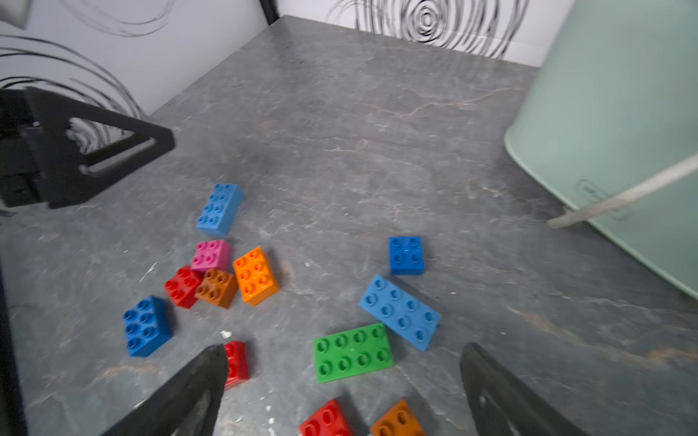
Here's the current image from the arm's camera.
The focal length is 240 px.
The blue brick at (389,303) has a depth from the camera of 8.5 inches.
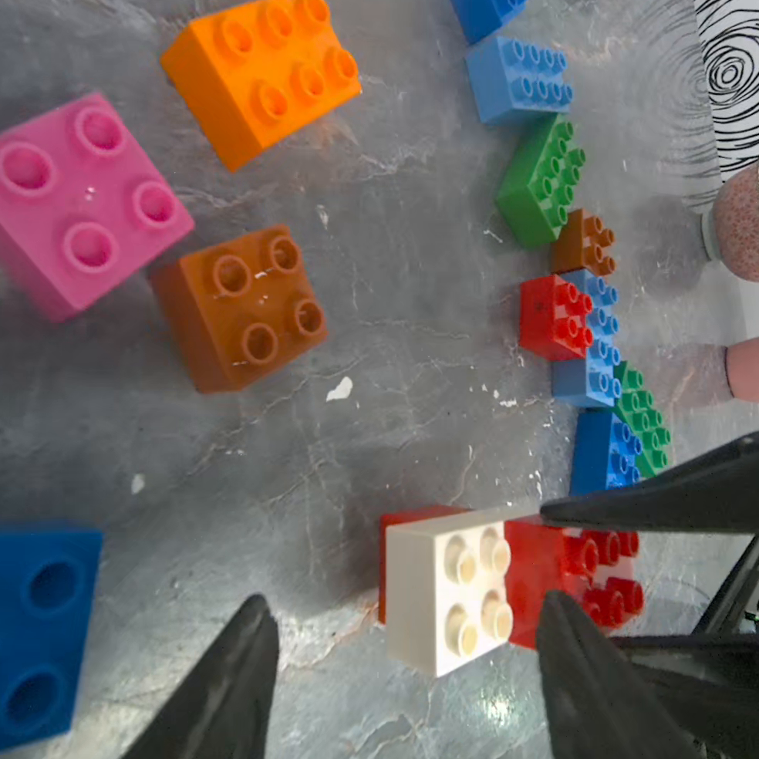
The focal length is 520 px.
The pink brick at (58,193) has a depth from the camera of 3.9 inches.
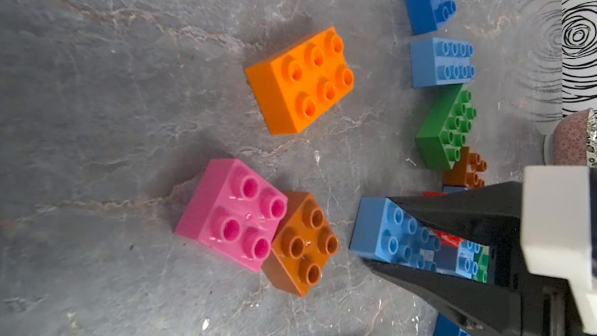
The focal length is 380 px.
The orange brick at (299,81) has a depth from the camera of 6.4 inches.
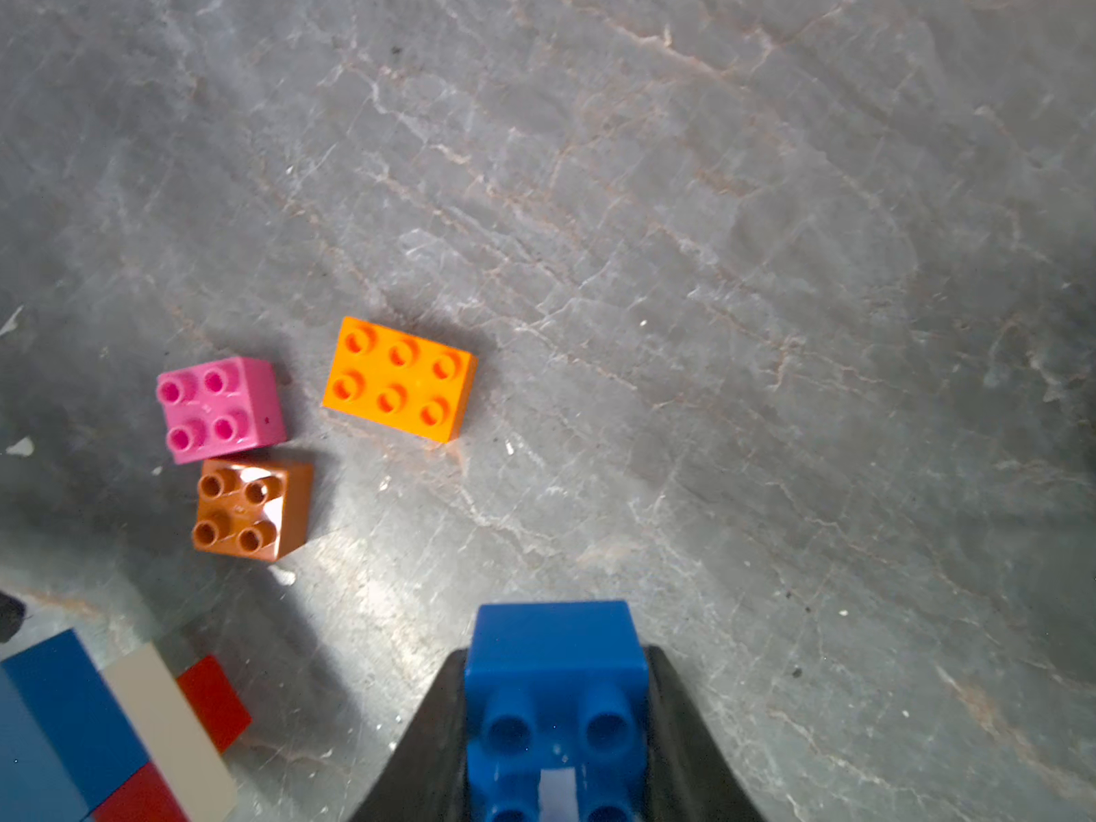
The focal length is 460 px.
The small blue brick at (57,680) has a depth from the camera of 5.4 inches.
